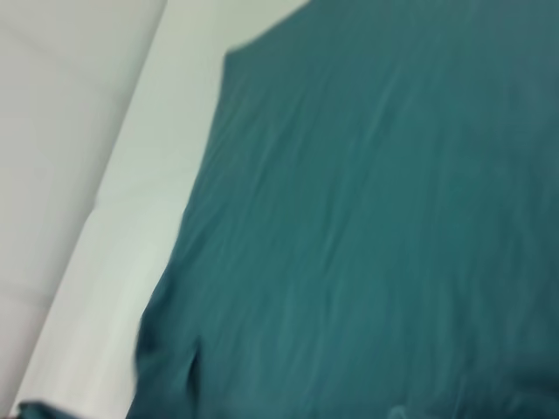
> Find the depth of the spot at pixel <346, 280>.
about 40.9 cm
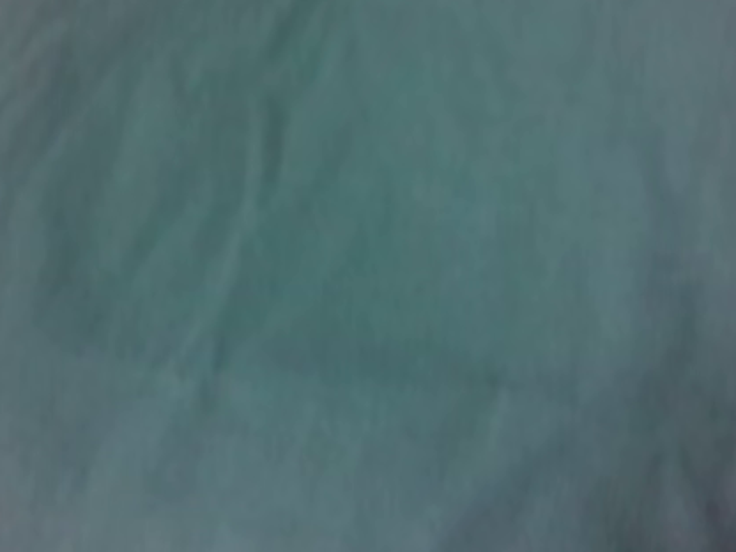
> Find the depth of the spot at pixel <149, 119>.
about 33.0 cm
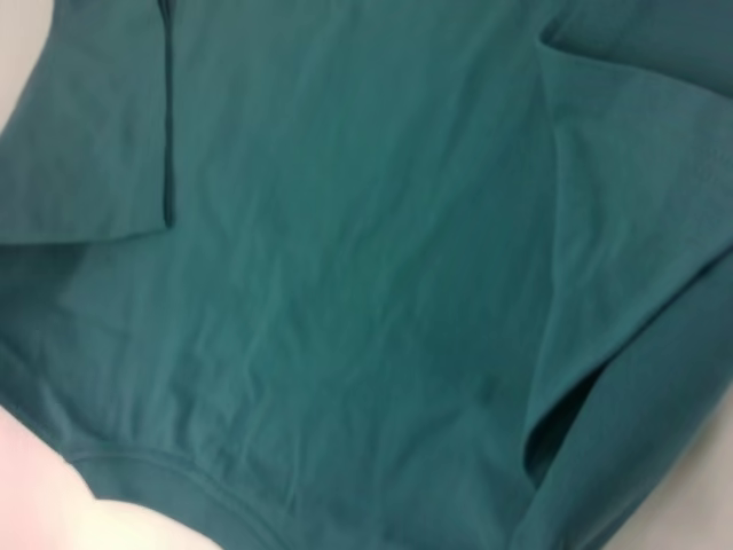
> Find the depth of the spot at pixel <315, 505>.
about 29.5 cm
